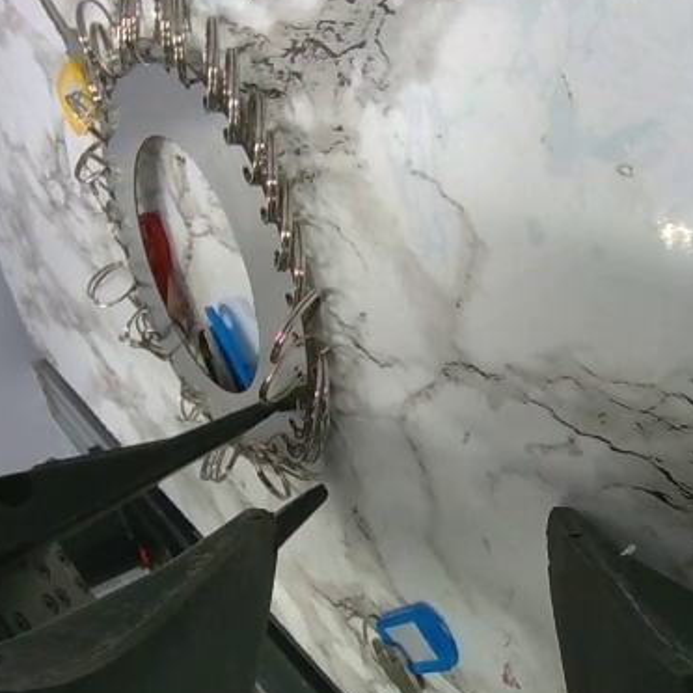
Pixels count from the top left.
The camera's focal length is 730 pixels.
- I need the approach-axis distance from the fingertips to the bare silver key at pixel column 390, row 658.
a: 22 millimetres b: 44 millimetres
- a: 22 millimetres
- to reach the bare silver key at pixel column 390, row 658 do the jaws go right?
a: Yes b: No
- b: No
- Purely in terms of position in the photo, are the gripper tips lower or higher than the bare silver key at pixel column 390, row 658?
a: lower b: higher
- b: higher
